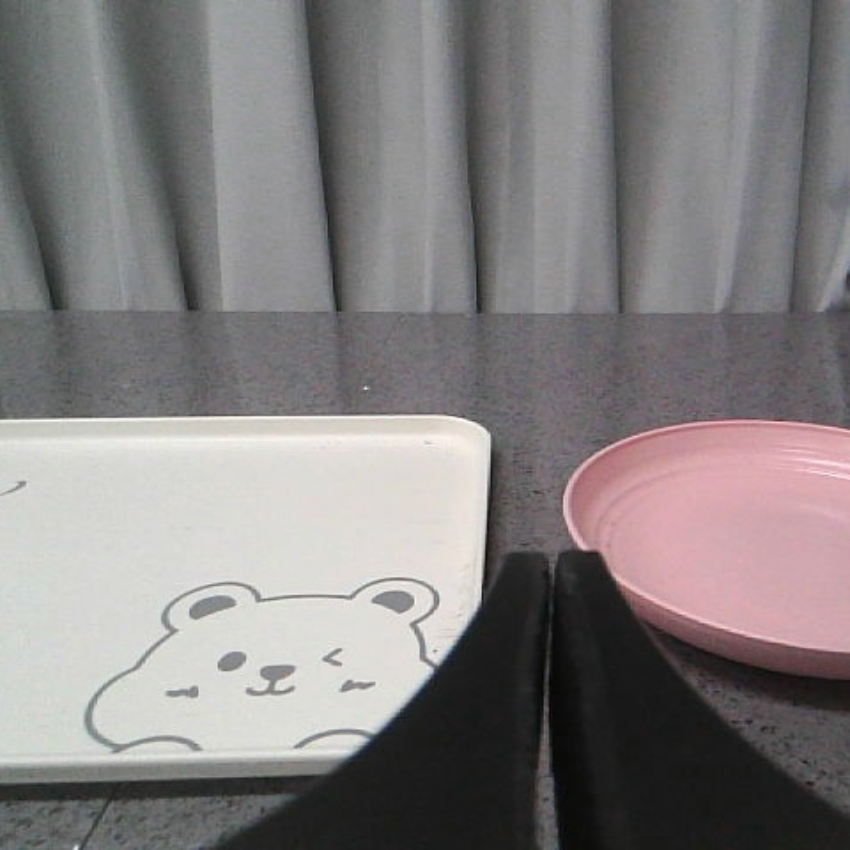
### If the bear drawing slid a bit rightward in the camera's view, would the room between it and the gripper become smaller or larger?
smaller

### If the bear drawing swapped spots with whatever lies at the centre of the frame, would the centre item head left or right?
left

